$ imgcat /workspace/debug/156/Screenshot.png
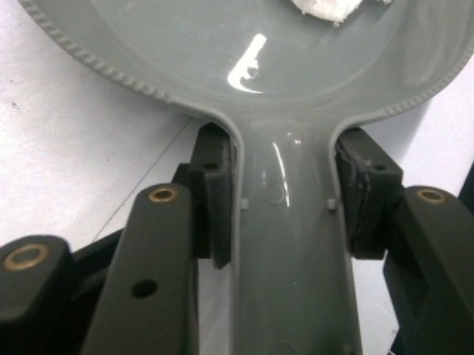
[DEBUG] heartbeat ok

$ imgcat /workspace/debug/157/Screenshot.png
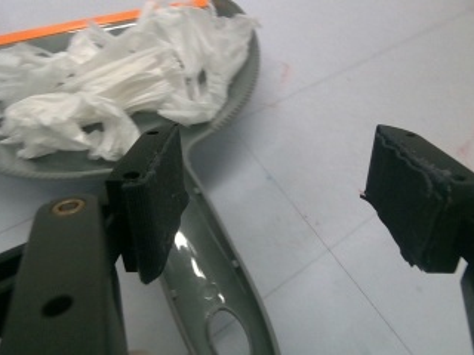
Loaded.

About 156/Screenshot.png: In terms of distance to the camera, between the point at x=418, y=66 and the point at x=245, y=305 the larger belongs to the point at x=418, y=66.
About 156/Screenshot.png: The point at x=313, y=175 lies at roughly 0.09 m from the camera.
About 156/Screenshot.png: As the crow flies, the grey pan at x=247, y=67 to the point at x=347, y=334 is 0.09 m.
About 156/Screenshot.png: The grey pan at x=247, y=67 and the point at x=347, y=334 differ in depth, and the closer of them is the point at x=347, y=334.
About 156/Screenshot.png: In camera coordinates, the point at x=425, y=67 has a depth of 0.11 m.
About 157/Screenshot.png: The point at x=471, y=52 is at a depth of 0.24 m.
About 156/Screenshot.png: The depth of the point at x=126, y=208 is 0.11 m.
